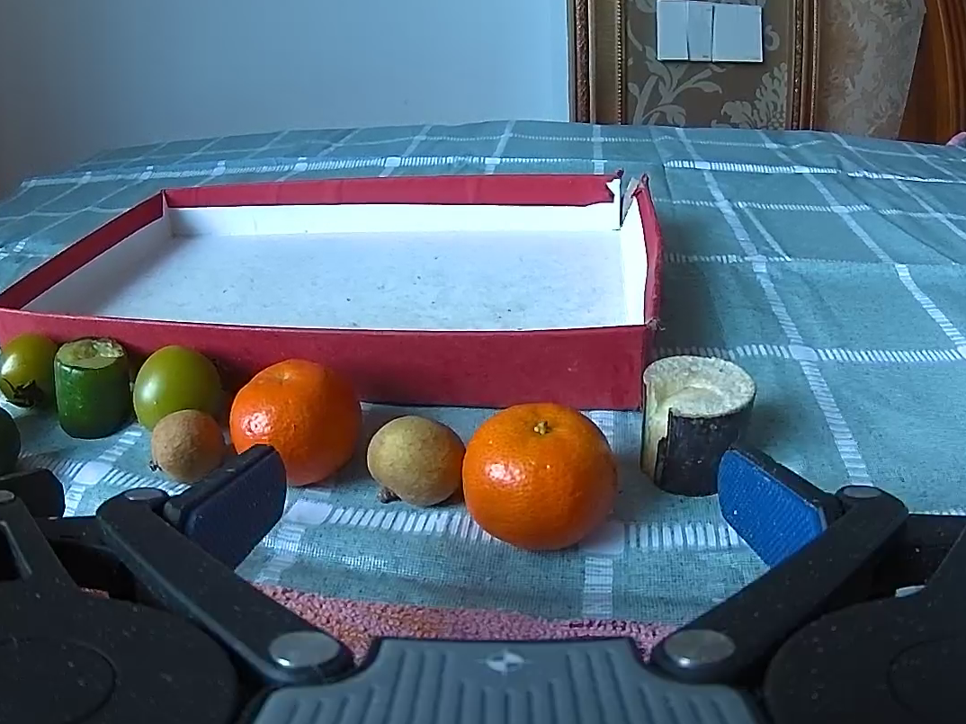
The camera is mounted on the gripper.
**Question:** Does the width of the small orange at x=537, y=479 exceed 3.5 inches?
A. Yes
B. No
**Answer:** B

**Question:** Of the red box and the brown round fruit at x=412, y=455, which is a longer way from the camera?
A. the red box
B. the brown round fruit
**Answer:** A

